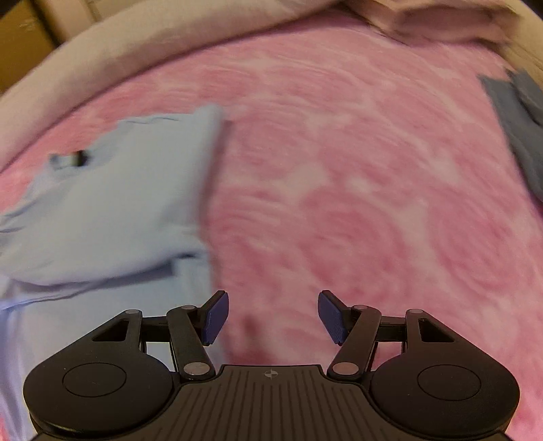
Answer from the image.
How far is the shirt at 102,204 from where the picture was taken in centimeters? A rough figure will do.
26
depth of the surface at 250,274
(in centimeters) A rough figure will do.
20
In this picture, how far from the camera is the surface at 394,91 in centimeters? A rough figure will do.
28
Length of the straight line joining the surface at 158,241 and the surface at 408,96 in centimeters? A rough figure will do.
36
